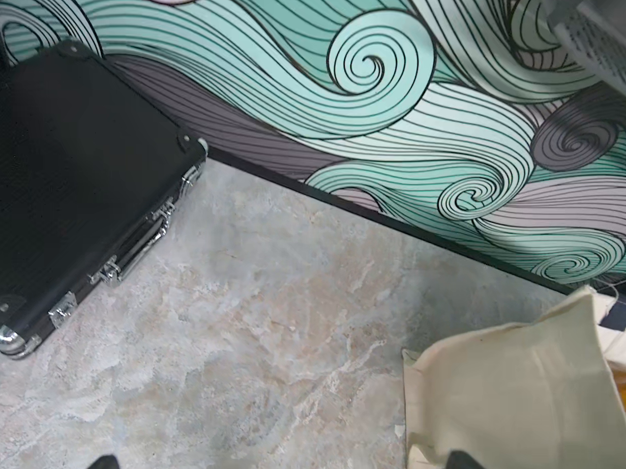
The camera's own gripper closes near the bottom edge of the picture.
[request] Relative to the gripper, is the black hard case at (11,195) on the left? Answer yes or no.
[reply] Yes.
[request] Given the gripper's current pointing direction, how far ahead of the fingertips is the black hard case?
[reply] Roughly 25.1 centimeters.
